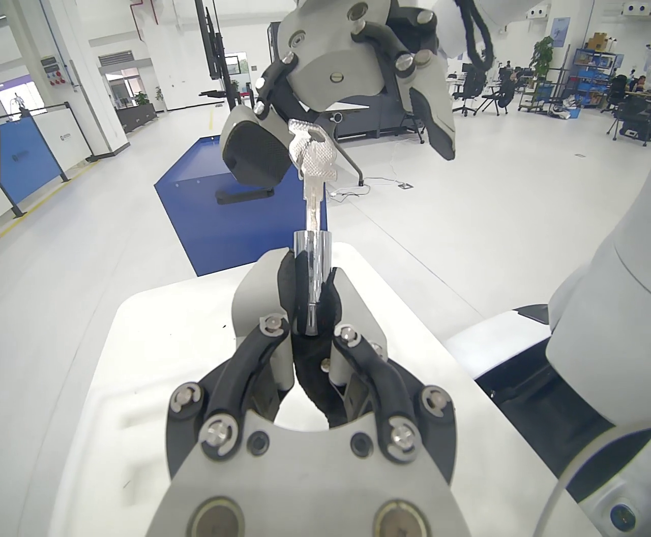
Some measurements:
Tell me: the silver key at (313,162) or the surface at (104,300), which is nearer the camera?
The silver key at (313,162).

depth of the lock at (313,264)
No need to be exact.
It's roughly 114 mm from the lens.

Tell me the distance from the viewpoint to the surface at (357,9). No need to be exact.
About 121 mm.

Report the point-to-point distance between the lock at (313,264) and the silver key at (313,162). No need to be exact.
I'd say 50 mm.

what depth is the surface at (66,220) at
No need to be exact.
Around 2563 mm.

